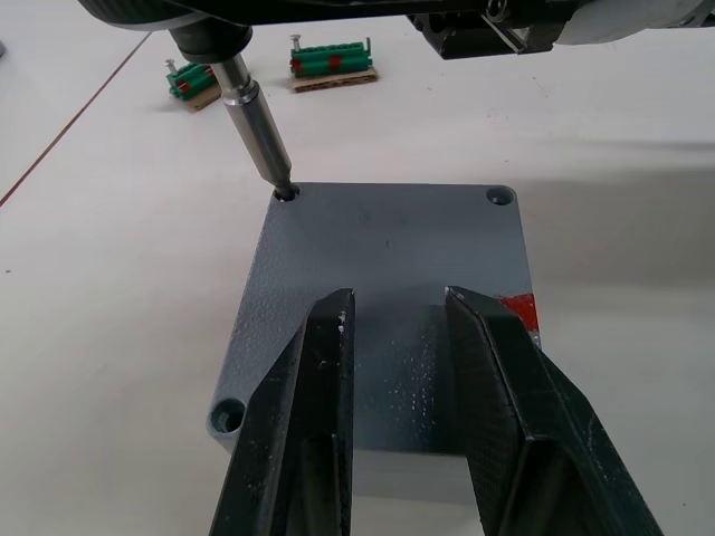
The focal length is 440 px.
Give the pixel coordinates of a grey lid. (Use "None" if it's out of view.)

column 390, row 239

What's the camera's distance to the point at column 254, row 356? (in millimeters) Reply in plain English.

Maybe 100 millimeters.

